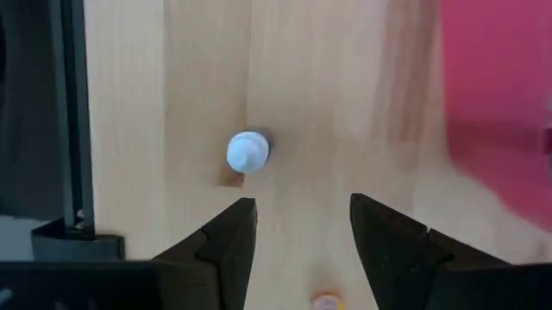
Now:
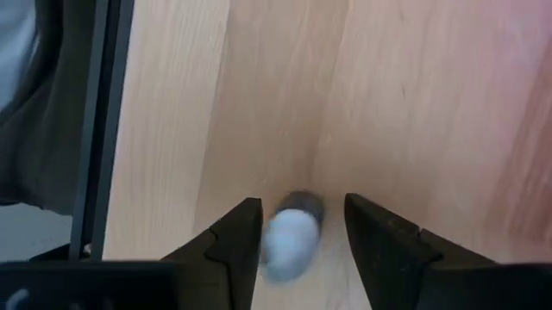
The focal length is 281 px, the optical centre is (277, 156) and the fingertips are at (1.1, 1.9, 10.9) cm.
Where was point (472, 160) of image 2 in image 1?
[355, 89]
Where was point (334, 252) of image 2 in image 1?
[272, 181]
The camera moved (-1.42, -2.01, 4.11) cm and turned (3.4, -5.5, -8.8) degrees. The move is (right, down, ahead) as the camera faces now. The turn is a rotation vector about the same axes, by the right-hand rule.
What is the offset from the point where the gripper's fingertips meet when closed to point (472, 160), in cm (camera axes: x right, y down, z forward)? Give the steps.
Same point in image 1: (355, 89)
Lens distortion: small
Without the rotation = (355, 89) rotated by (-3.4, 5.5, 8.8) degrees = (392, 119)
Disparity in x = 392 - 472 = -80 px
Pixels from centre = 392 - 277 = 115 px
Depth = (focal length × move right - pixels from centre × move ahead) / disparity = (281 × (-1.42) - 115 × 4.11) / (-80) = (-399.02 - 472.65) / (-80) = -871.67 / (-80) = 10.9 cm
Right of the camera = (x - centre x) × depth / focal length = (472 - 277) × 10.9 / 281 = 7.6 cm
Down from the camera = (y - centre y) × depth / focal length = (160 - 156) × 10.9 / 281 = 0.2 cm
Offset = (right, down, depth) - fingertips = (7.6, 0.2, 10.9) - (1.1, 1.9, 10.9) = (6.5, -1.7, 0.0) cm
Is that point where the fingertips would close? no
